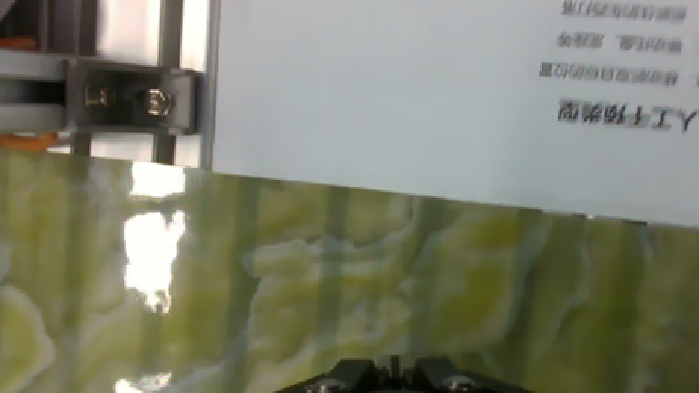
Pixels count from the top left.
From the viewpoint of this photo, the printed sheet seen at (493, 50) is 26 centimetres away.
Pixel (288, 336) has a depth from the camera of 30 centimetres.
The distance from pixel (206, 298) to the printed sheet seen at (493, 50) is 16 centimetres.
